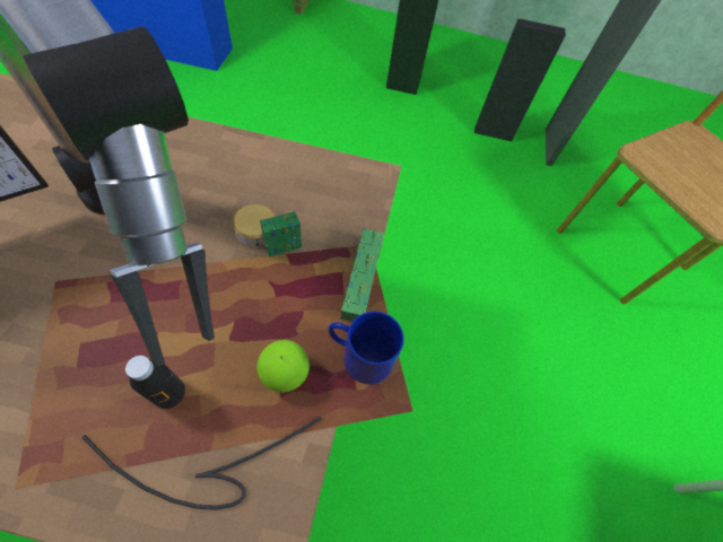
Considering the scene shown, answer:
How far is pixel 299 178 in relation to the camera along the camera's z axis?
36.41 inches

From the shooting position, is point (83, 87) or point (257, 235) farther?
point (257, 235)

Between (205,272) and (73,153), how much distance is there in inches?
18.41

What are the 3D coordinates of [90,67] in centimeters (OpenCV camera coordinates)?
(-21.2, -16.0, 32.3)

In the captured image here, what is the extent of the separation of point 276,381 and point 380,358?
0.19 meters

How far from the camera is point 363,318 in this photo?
0.66m

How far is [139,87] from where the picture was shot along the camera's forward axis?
1.111 ft

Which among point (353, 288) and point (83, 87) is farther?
point (353, 288)

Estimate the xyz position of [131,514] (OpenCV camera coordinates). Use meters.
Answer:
(-0.321, 0.340, 0.576)

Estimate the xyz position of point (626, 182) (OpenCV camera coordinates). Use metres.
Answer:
(1.288, -0.431, 2.004)

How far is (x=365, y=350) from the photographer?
725 millimetres

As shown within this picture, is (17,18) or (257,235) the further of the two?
(257,235)

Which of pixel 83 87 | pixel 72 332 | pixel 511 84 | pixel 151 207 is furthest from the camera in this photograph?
pixel 511 84

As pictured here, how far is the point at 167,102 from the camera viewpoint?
356 millimetres

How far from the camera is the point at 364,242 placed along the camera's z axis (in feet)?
2.64

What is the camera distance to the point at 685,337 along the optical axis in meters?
1.59

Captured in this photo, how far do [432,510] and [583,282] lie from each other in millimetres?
1063

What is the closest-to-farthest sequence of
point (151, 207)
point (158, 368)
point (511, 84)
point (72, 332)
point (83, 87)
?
1. point (83, 87)
2. point (151, 207)
3. point (158, 368)
4. point (72, 332)
5. point (511, 84)

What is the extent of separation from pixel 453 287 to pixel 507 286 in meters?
0.22

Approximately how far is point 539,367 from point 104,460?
133.3 centimetres

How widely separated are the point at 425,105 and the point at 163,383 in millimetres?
1993

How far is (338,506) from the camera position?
1.19 metres

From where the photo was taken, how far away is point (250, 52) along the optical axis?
2.27 meters
